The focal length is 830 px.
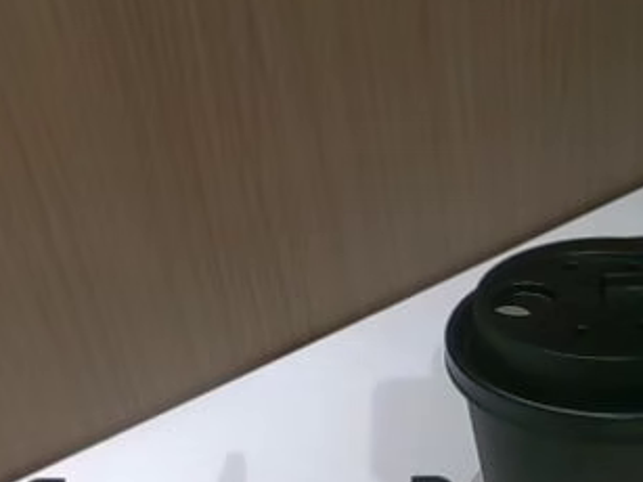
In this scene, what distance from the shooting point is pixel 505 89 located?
1.582 feet

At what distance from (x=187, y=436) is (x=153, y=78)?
0.17m

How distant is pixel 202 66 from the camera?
1.229 ft

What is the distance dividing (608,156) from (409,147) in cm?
15.8

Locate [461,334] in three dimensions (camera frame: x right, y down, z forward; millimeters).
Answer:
(40, 27, 243)

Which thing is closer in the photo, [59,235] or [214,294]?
[59,235]

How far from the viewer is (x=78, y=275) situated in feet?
1.22

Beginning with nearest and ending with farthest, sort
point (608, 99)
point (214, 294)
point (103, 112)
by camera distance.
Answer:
1. point (103, 112)
2. point (214, 294)
3. point (608, 99)

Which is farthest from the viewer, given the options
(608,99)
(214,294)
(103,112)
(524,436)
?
(608,99)

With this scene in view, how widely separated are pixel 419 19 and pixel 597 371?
0.861 feet

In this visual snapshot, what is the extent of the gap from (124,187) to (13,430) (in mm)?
128

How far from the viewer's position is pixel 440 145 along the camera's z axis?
0.47m

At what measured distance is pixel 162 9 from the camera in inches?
14.04

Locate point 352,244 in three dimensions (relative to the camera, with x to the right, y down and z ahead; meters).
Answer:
(0.016, 0.002, 0.456)

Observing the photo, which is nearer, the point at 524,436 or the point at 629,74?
the point at 524,436

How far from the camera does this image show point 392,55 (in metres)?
0.43

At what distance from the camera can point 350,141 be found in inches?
17.08

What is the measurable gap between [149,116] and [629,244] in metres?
0.21

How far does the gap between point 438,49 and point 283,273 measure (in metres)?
0.14

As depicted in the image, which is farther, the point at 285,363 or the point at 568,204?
the point at 568,204

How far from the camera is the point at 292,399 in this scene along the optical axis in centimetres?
40.5

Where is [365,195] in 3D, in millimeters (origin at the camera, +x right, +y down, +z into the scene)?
(22, -23, 450)

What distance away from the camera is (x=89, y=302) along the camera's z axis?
37.8 centimetres
